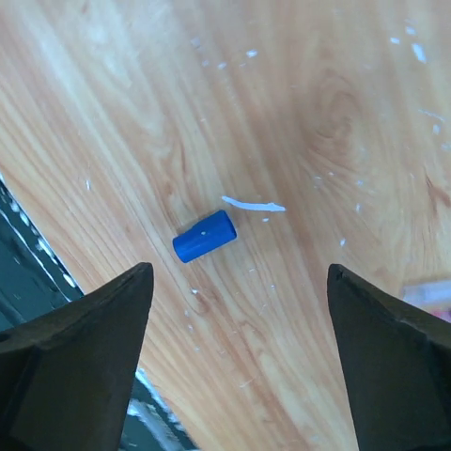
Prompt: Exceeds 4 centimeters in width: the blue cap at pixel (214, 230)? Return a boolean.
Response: false

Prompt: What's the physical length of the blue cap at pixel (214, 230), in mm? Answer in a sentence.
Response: The length of the blue cap at pixel (214, 230) is about 32 millimeters.

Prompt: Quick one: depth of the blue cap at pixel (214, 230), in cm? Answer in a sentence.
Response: The camera is separated from the blue cap at pixel (214, 230) by 18.4 centimeters.

